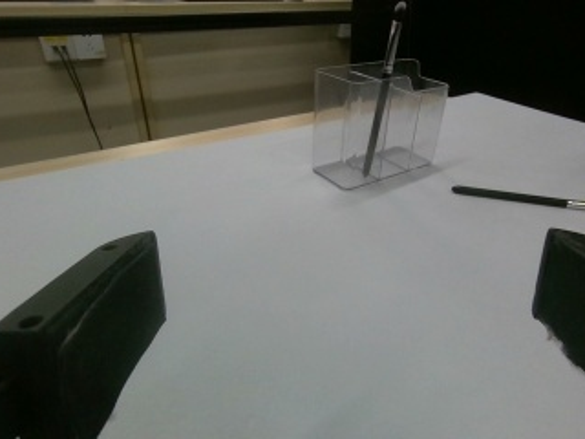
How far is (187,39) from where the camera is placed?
1.426 metres

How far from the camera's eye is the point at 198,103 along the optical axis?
5.098ft

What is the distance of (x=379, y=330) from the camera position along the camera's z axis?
228 mm

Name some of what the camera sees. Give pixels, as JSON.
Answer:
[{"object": "clear plastic organiser", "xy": [384, 128]}]

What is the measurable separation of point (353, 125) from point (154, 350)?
0.768 ft

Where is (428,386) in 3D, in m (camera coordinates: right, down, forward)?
(0.069, 0.085, 0.197)

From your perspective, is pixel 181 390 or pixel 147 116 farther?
pixel 147 116

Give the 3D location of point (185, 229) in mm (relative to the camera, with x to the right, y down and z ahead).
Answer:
(-84, 8, 316)

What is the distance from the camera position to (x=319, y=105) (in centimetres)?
36.9

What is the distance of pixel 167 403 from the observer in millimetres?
190

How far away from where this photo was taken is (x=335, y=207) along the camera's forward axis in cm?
34.6

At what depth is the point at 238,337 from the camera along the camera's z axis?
224 mm

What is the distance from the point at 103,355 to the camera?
0.071 m

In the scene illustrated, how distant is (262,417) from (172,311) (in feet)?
0.292

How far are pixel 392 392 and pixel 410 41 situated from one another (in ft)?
4.484

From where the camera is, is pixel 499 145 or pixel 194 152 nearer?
pixel 194 152

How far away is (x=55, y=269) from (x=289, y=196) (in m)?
0.189
